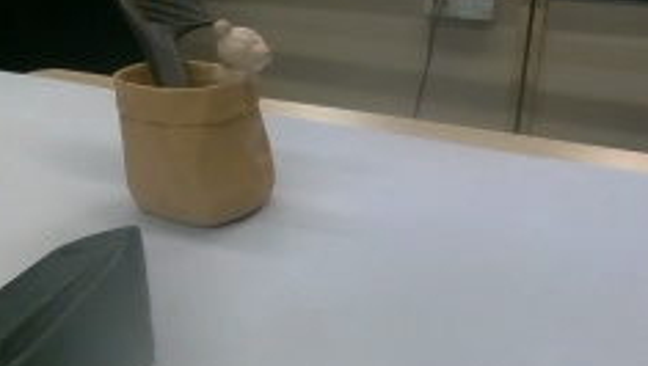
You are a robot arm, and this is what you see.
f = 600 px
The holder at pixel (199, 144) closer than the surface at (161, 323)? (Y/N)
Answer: N.
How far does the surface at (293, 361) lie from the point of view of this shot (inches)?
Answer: Looks like 9 inches.
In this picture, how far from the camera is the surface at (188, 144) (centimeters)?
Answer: Around 32 centimeters.
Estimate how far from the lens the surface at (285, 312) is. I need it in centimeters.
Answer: The surface at (285, 312) sits about 26 centimeters away.
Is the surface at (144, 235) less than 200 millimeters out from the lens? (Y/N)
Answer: N.
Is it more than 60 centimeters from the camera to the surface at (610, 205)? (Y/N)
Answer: N.
